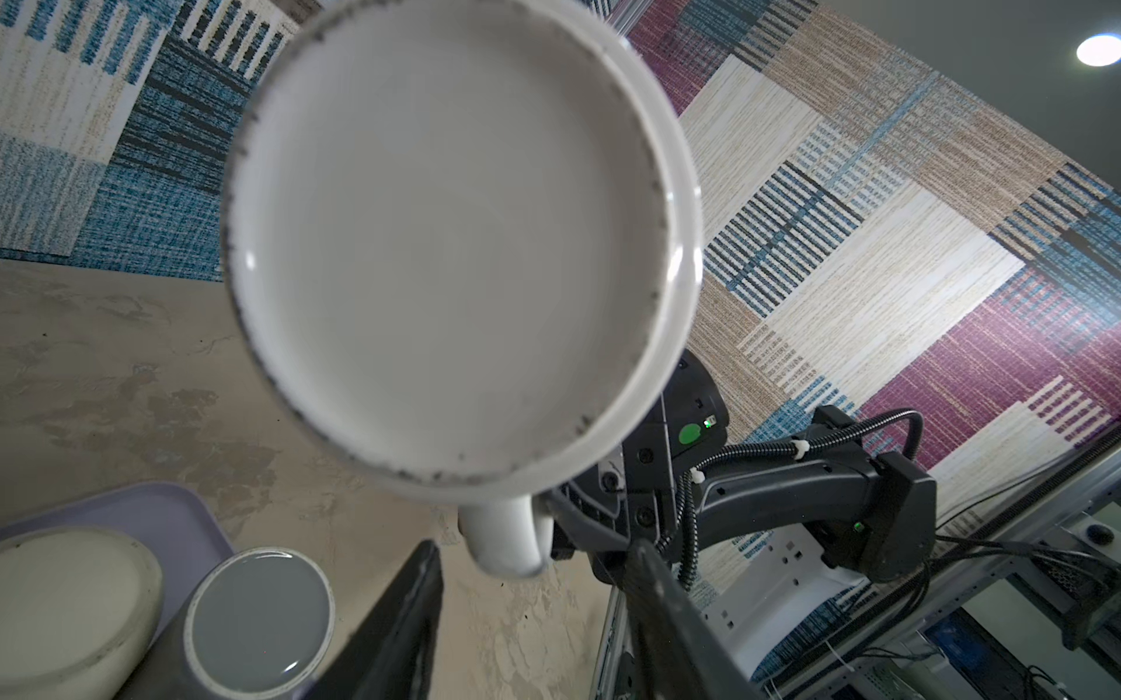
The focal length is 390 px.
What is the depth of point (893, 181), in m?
0.650
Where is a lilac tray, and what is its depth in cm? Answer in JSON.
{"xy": [157, 511], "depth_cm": 31.1}
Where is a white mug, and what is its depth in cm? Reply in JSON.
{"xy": [394, 249], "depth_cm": 6.3}
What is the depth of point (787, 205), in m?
0.700
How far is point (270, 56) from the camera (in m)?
0.444
